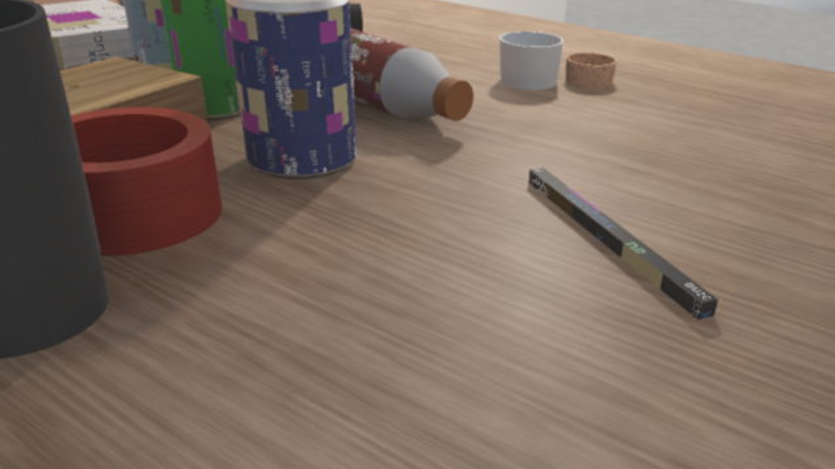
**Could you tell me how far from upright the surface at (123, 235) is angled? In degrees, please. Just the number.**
0

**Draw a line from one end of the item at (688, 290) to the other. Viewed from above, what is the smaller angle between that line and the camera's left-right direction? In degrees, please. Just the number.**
69

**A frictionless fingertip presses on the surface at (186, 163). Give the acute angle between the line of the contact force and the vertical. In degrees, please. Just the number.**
90

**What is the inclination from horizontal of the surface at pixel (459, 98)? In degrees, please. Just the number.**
90

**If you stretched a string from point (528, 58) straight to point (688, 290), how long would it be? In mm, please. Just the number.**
355

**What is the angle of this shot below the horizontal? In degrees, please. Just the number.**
28

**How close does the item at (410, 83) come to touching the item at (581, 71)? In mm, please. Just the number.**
144

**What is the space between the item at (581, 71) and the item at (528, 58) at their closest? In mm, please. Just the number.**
7

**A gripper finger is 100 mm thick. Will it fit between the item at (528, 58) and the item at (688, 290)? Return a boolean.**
True

